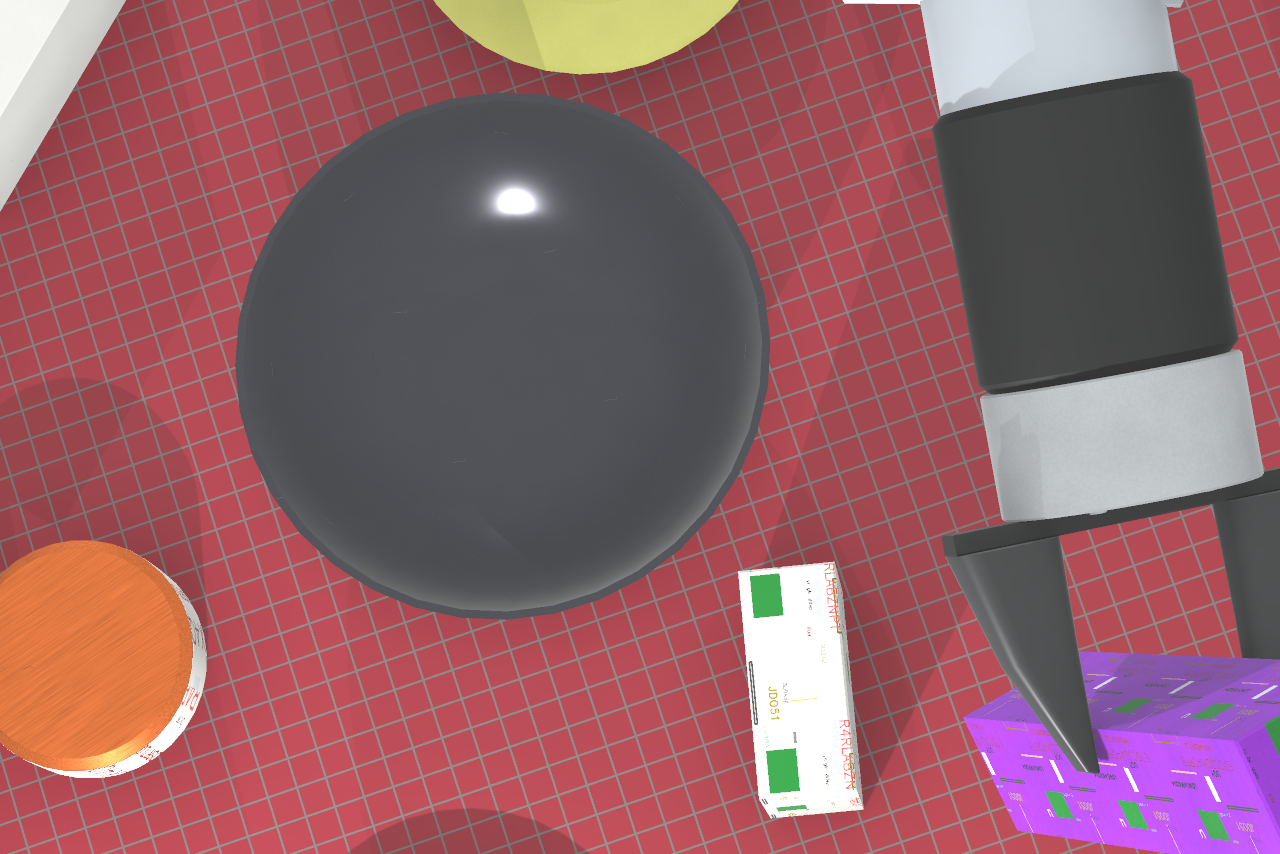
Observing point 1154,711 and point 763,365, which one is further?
point 763,365

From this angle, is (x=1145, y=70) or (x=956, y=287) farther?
(x=956, y=287)

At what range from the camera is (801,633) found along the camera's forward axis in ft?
4.542

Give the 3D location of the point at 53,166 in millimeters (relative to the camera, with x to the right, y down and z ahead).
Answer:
(-224, -100, 1519)

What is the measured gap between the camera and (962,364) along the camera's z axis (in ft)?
4.833

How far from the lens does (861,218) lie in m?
1.487

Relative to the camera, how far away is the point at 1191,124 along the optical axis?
1100 mm

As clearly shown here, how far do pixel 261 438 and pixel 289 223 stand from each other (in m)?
0.080

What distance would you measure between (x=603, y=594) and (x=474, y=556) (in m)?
0.069

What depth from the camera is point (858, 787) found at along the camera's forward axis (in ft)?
4.596

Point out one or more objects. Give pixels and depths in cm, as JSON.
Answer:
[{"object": "can", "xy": [95, 659], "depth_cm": 144.5}, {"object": "bowl", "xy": [502, 356], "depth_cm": 148.5}]

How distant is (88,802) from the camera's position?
1.471m

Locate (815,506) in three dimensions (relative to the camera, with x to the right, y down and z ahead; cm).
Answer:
(6.5, 2.9, 146.8)

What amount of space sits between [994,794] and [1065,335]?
1.283ft

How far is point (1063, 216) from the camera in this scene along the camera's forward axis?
1.083 metres

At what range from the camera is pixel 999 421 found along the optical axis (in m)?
1.105

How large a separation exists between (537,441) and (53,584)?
0.186 m
